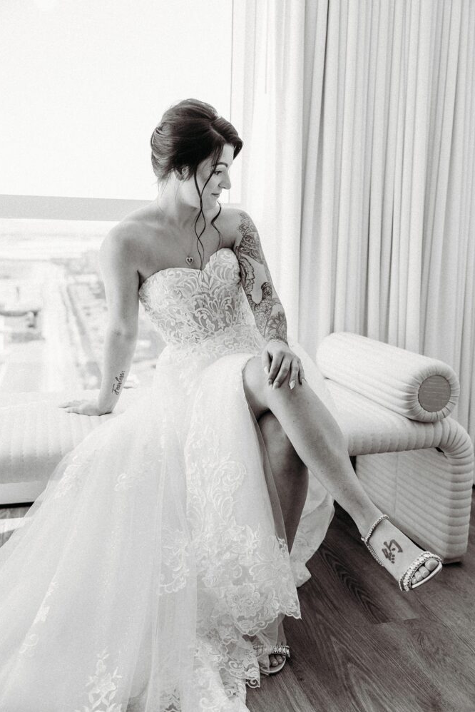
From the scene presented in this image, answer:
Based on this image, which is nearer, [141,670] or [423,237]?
[141,670]

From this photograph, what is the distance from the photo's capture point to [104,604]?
4.61ft

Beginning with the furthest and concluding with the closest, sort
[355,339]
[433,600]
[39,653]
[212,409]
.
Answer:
[355,339], [433,600], [212,409], [39,653]

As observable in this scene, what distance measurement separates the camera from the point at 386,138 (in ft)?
8.81

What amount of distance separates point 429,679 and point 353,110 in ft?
6.75

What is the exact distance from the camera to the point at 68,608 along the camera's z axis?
1.39 meters

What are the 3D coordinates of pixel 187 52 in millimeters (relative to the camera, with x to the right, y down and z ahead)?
(-201, -1233, 2571)

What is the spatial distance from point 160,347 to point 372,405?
100 cm

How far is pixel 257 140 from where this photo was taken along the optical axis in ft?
8.68

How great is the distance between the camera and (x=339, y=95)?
2.58m

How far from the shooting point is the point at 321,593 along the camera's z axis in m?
1.94

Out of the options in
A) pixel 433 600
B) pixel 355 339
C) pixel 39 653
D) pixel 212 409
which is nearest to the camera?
pixel 39 653

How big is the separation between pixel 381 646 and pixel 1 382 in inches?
69.5

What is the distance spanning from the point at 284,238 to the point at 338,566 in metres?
1.28

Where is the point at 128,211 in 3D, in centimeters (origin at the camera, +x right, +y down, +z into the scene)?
(-44, -58, 256)

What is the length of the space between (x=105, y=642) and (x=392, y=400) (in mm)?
1212

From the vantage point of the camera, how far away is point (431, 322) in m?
2.79

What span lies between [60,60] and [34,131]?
0.94 ft

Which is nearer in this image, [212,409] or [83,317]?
[212,409]

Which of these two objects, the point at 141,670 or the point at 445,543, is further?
the point at 445,543

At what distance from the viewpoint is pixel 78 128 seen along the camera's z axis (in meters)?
2.47

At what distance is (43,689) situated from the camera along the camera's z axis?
1307 mm

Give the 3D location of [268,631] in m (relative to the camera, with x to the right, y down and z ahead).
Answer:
(0.08, 0.69, 1.58)
